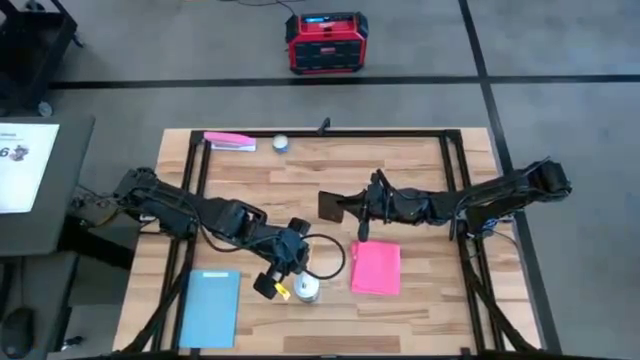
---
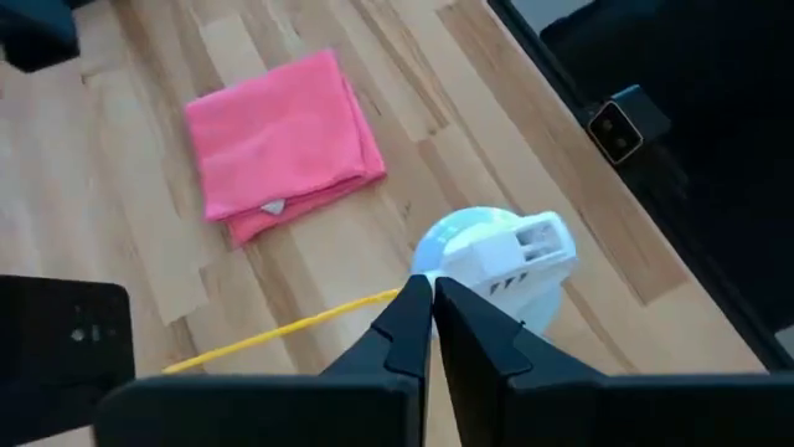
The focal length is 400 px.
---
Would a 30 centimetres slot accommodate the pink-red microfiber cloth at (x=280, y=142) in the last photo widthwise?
yes

